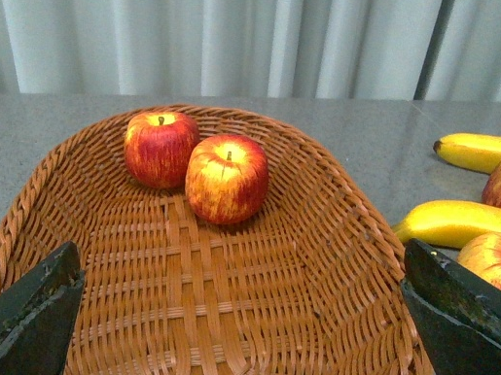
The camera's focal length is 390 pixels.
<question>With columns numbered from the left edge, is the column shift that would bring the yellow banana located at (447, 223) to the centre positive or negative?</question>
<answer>negative</answer>
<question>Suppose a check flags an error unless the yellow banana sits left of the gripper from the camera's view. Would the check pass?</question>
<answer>no</answer>
